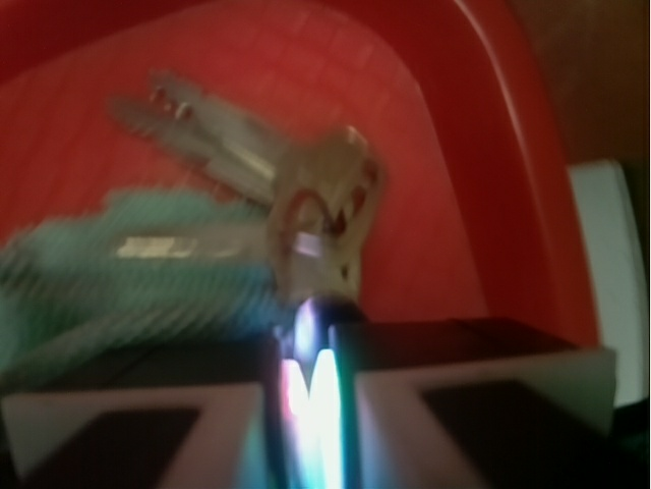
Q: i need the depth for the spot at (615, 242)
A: 9.9 centimeters.
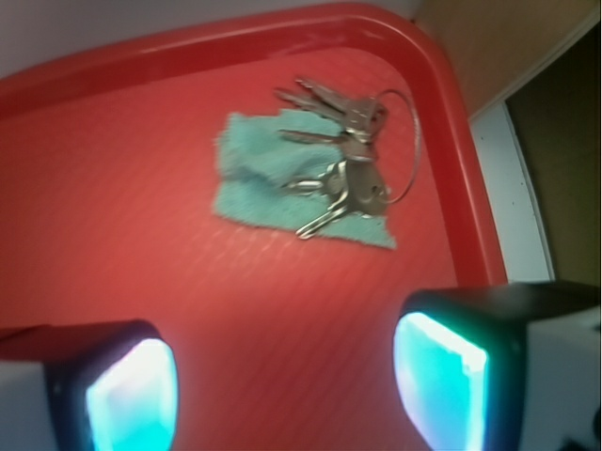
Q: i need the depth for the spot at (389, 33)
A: 16.0 centimeters.
